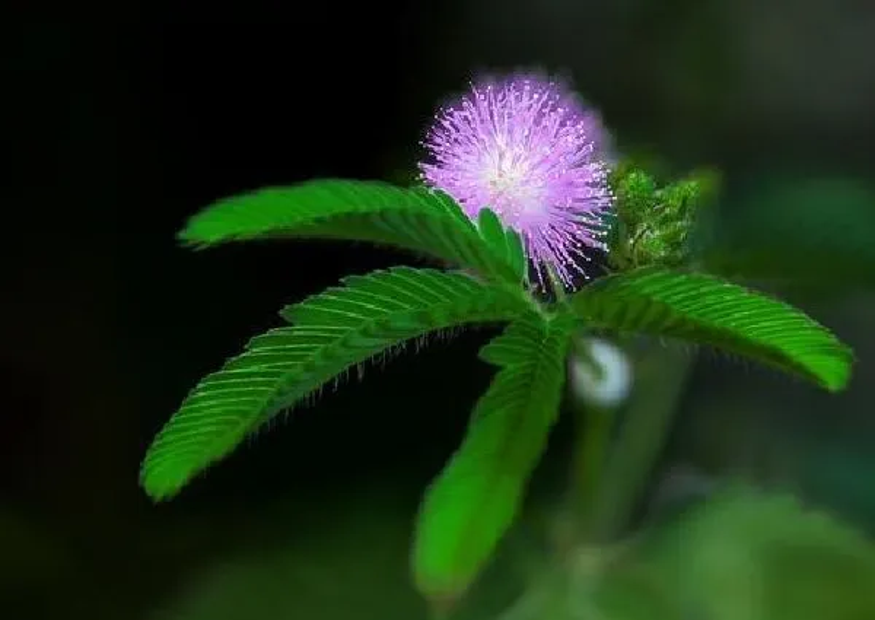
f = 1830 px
Could you estimate how much farther the small white bud at 605,380 is from the camera than the spot at pixel 603,312? Answer: Around 3.3 centimetres.
how far apart the flower head at 525,167 and the small white bud at 605,380 Answer: Around 3.4 centimetres.
Is the flower head at 525,167 farther from the camera than the spot at pixel 277,97? Answer: Nope.
In terms of depth, which comes first from the camera: the green leaflet at 314,358 or the spot at pixel 813,178? Answer: The green leaflet at 314,358.
